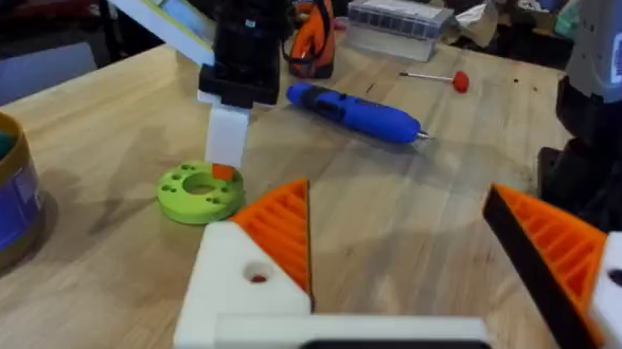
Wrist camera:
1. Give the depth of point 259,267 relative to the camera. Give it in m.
0.137 meters
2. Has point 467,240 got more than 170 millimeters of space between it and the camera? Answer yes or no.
yes
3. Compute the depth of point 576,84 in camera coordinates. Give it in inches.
14.6 inches
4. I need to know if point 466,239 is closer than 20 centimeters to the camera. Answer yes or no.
no
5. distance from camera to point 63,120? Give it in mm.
522 millimeters
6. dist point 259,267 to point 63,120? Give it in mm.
512 millimeters
